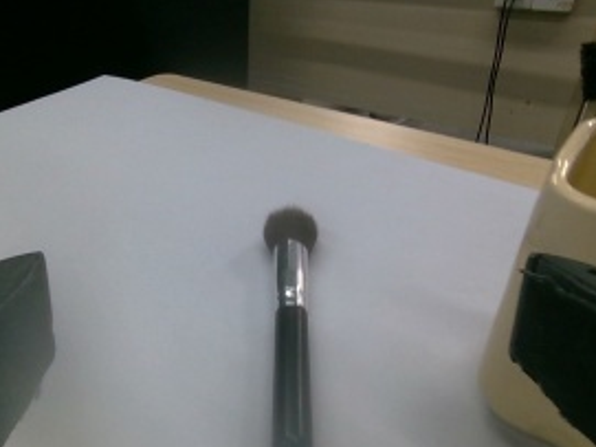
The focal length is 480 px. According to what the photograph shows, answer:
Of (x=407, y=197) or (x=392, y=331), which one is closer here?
(x=392, y=331)

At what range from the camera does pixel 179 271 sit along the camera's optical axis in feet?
0.94

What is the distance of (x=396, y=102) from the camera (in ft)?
5.24

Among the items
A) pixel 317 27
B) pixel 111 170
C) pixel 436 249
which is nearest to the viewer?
pixel 436 249

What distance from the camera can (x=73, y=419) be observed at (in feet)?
0.66

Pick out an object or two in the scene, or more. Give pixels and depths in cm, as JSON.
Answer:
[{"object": "makeup brush", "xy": [293, 329], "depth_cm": 23.0}]

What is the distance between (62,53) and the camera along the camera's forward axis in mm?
939

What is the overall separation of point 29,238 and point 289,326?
0.20m

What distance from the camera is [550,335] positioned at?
81mm

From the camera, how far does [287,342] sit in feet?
0.73

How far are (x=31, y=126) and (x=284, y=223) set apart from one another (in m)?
0.35

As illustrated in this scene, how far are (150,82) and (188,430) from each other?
0.57 m

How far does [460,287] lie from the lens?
282mm

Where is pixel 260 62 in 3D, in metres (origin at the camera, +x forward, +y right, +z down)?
(1.802, -0.145, -0.602)

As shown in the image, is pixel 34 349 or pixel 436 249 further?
pixel 436 249

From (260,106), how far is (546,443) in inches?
18.19

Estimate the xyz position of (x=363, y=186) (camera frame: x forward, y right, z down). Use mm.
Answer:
(378, 49, -29)

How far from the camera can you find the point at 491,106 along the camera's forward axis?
145.7 cm
